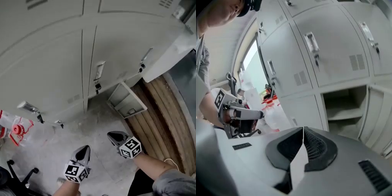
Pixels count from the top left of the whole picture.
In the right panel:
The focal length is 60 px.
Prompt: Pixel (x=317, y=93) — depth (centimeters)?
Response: about 30 centimeters

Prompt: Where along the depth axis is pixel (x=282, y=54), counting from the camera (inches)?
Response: about 12 inches

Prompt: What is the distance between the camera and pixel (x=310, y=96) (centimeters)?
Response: about 33 centimeters

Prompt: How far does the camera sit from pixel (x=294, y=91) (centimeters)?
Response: about 36 centimeters

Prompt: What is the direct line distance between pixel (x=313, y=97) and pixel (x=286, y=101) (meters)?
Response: about 0.20 meters

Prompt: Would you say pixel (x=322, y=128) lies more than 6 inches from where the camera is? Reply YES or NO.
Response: YES

